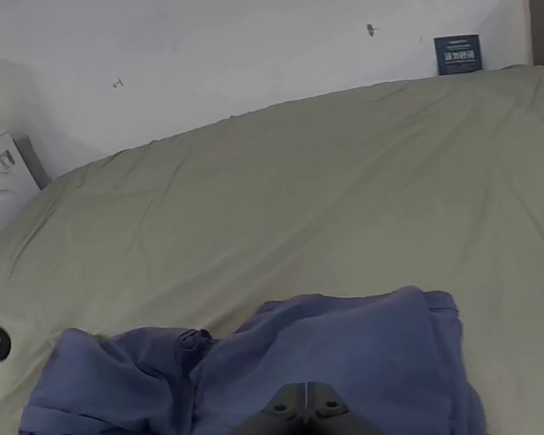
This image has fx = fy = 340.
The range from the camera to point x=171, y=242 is 52 cm.
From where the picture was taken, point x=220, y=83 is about 119 cm away.
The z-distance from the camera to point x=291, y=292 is 35 cm.
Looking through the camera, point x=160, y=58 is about 116 cm away.
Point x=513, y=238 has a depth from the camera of 31 cm.
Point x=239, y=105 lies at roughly 123 cm from the camera.
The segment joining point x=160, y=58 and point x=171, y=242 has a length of 95 cm.
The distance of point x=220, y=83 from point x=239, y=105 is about 11 cm.
